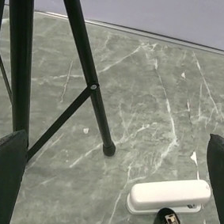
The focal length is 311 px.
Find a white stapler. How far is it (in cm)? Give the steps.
Pixel: (170, 195)
Opposite edges: (168, 181), (169, 207)
Size in the image = √((169 - 168)² + (207 - 181)²) = 26 px
Real size ≈ 3.2 cm
Depth = focal length × real size / size in the image = 311 × 3.2 / 26 = 38.3 cm
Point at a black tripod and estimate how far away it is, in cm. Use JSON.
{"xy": [19, 30], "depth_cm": 25.3}
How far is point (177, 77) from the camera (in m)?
0.622
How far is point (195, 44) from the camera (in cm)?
72.8
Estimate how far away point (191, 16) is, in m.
0.687
